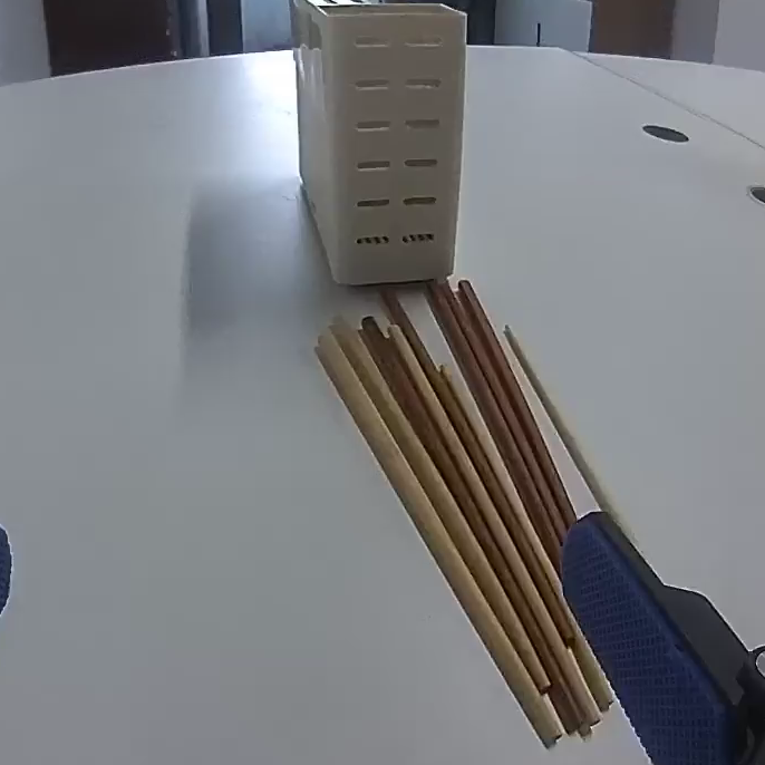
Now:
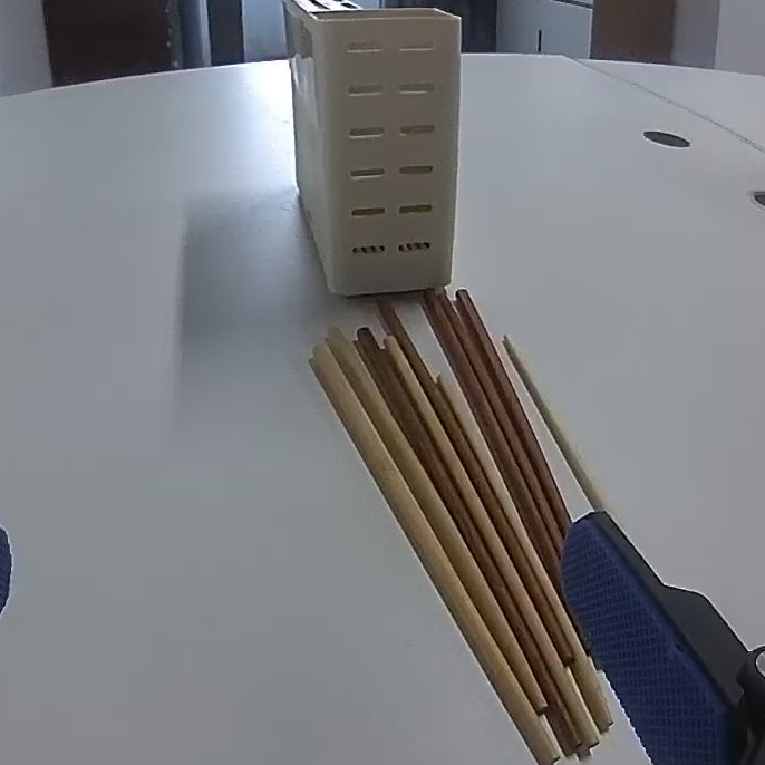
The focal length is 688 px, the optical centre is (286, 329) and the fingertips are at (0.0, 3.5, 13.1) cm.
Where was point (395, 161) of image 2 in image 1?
[400, 153]
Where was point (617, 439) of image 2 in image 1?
[618, 426]
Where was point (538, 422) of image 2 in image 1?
[539, 409]
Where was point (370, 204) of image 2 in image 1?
[376, 196]
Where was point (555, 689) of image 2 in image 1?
[557, 668]
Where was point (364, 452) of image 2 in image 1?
[370, 439]
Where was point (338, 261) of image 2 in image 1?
[343, 252]
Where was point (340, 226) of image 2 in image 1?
[346, 217]
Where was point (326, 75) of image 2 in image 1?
[334, 69]
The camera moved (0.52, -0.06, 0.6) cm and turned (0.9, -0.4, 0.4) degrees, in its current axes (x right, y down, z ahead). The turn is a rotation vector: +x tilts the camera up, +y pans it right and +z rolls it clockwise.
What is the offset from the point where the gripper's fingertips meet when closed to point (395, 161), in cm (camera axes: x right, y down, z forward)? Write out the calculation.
Same point in image 1: (400, 153)
Lens distortion: small
Corrected for the turn = (400, 153) rotated by (-0.9, 0.4, -0.4) degrees = (403, 163)
Shift in x = 403 - 395 = 8 px, too small to triangulate
Estimated depth ≈ 35.5 cm
Right of the camera ≈ 5.8 cm
Down from the camera ≈ -9.0 cm
From the fingertips = (right, down, depth) - fingertips = (5.8, -9.0, 35.5) - (0.0, 3.5, 13.1) = (5.8, -12.5, 22.4) cm
If I closed now, would that point be between the fingertips? no
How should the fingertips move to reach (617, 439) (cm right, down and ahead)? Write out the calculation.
Same point in image 1: (618, 426)
Lens distortion: too large to triangulate
Estimated depth ≈ 27.9 cm
Right of the camera ≈ 14.8 cm
Down from the camera ≈ 4.9 cm
From the fingertips = (right, down, depth) - fingertips = (14.8, 4.9, 27.9) - (0.0, 3.5, 13.1) = (14.8, 1.4, 14.8) cm
If I closed now, would that point be between the fingertips? no
